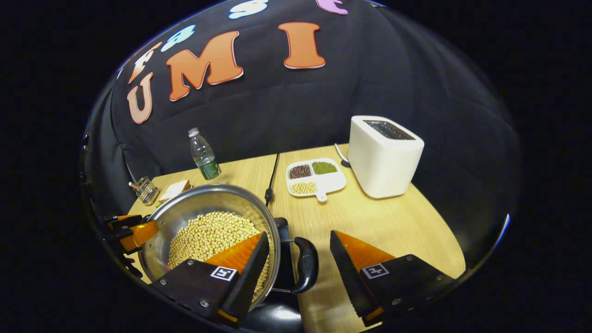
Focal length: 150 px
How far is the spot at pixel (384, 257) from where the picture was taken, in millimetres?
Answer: The depth is 76 mm.
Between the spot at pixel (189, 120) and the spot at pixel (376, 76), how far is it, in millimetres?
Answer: Roughly 843 mm in a straight line.
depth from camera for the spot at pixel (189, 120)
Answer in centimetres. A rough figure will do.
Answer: The spot at pixel (189, 120) sits about 50 cm away.
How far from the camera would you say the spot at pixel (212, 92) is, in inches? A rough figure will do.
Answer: About 18 in from the camera.
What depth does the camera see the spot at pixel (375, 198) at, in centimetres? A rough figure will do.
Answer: 31 cm.
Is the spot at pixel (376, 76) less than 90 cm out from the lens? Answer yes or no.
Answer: Yes
